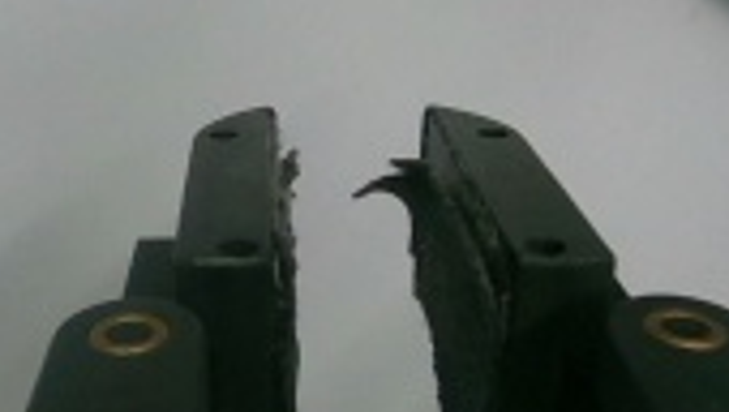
Query: How far away from the viewer does the spot at (x=508, y=396) sit? Answer in a sentence.
Result: That's 84 mm.
Query: What's the z-distance of the spot at (x=23, y=75) from the camera? Answer in a sentence.
Result: It's about 157 mm away.
Query: Hey, which is nearer the camera, the spot at (x=486, y=371) or the spot at (x=276, y=49)? Answer in a sentence.
Result: The spot at (x=486, y=371) is in front.
Query: How far is the spot at (x=611, y=358) located from the spot at (x=75, y=341)? Tell me briefly.
Result: 43 mm or so.
Query: If you measured from the camera, would the spot at (x=581, y=23) or the spot at (x=75, y=341) be closer? Answer in a sentence.
Result: It's the spot at (x=75, y=341).
Query: Could you estimate how far the spot at (x=611, y=358) is from the camera? Tell me briefly.
Result: Close to 77 mm.
